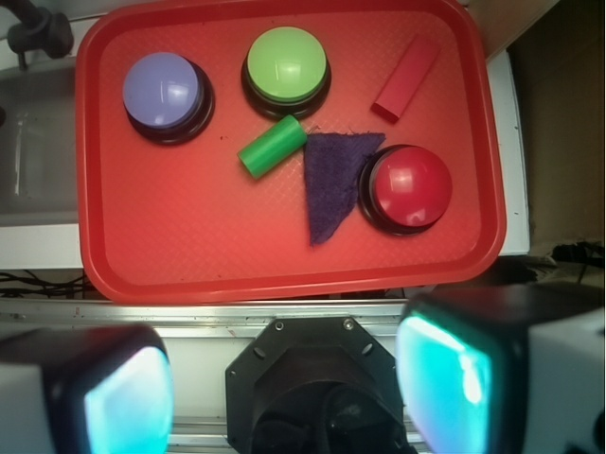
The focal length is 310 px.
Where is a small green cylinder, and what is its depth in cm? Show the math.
Pixel: (271, 146)
Edge pixels: (245, 167), (301, 125)
Size in pixels = √((301 − 245)² + (167 − 125)²) = 70 px
True size ≈ 6.2 cm
Depth = focal length × true size ÷ size in pixels = 310 × 6.2 ÷ 70 = 27.5 cm
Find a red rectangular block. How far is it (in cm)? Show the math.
Pixel: (404, 79)
Edge pixels: (394, 70), (420, 86)
Size in pixels = √((420 − 394)² + (86 − 70)²) = 31 px
True size ≈ 3.0 cm
Depth = focal length × true size ÷ size in pixels = 310 × 3.0 ÷ 31 = 30.0 cm
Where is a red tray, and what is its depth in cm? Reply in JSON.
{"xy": [188, 256], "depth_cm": 29.7}
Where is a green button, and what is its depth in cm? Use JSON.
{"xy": [287, 63], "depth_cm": 27.1}
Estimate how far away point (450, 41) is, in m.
0.32
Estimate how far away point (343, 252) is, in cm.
30.2
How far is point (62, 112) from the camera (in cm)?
30.4
